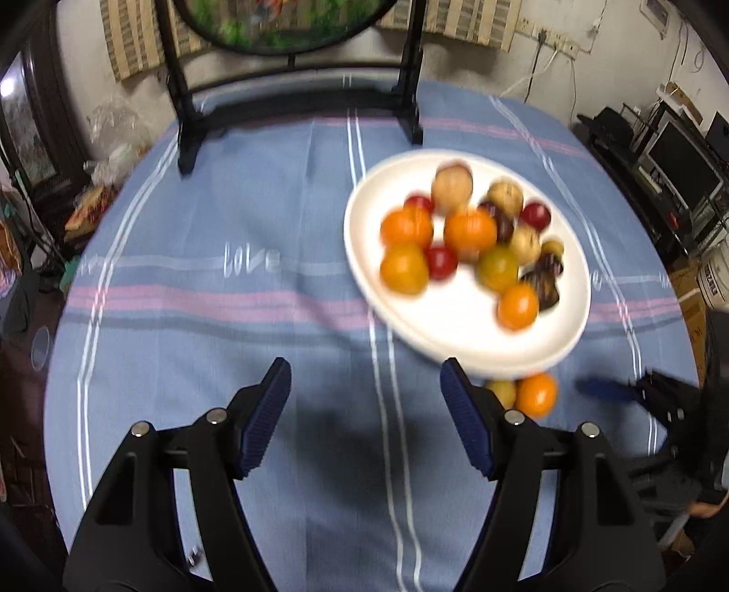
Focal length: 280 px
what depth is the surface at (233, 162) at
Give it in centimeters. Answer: 32.1
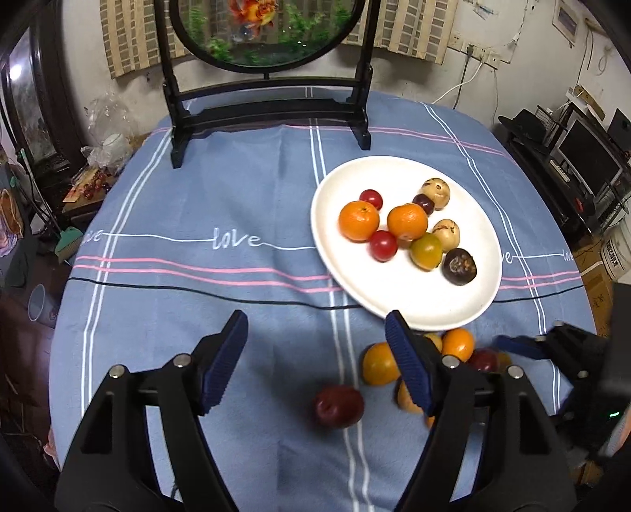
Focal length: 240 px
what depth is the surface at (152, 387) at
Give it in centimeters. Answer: 6.1
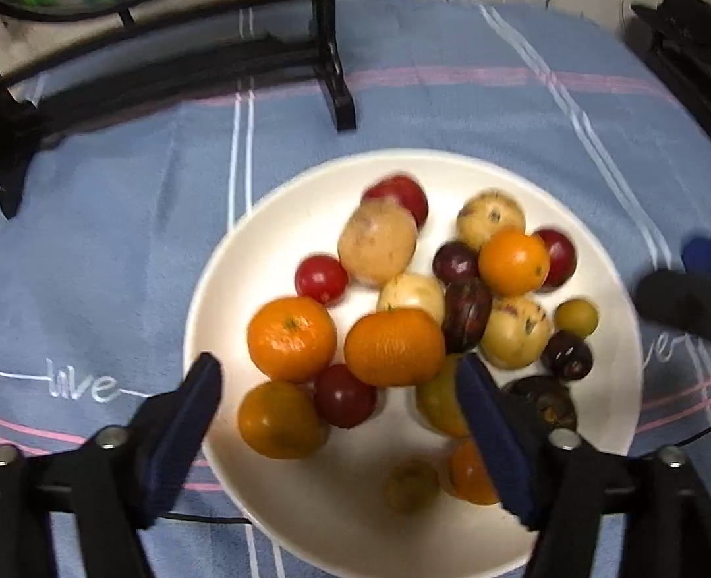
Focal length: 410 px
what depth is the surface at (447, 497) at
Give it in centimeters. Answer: 18.5
